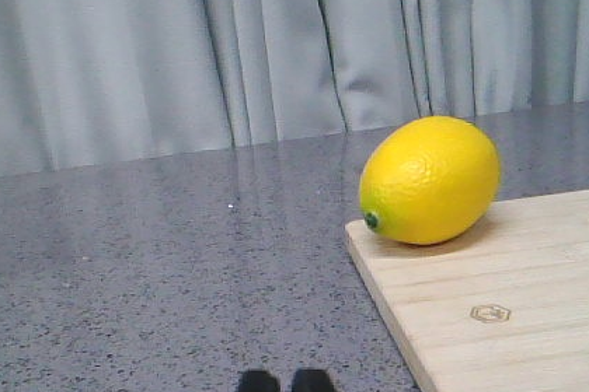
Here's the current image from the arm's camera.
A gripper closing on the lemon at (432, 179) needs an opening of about 8 centimetres.
